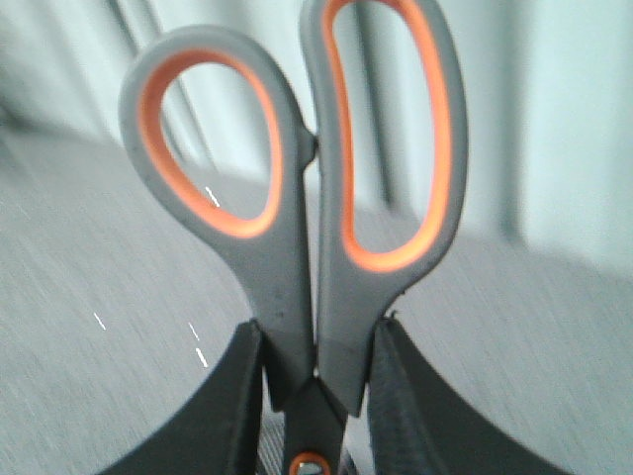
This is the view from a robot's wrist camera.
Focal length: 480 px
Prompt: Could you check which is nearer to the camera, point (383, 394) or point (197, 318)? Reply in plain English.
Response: Pretty sure it's point (383, 394).

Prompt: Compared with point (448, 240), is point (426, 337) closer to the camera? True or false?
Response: False

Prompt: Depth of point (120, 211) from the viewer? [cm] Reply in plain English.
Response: Point (120, 211) sits about 68.4cm away.

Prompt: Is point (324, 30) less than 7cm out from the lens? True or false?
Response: False

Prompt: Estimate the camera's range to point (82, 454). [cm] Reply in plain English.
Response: The camera is 39.6cm from point (82, 454).

